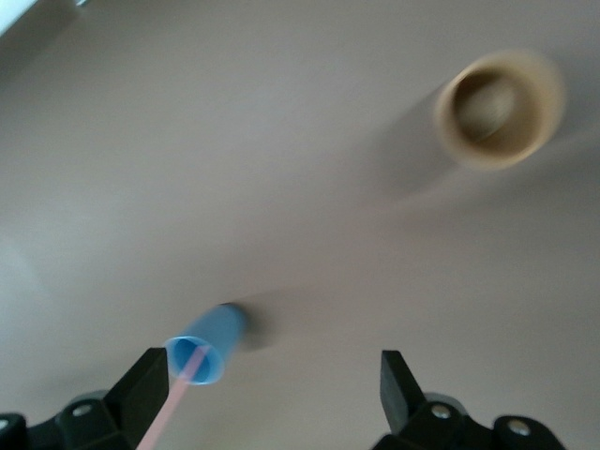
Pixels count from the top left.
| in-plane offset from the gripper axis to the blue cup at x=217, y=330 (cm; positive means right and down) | [-11, 13] |
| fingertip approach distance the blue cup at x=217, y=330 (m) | 0.34 |
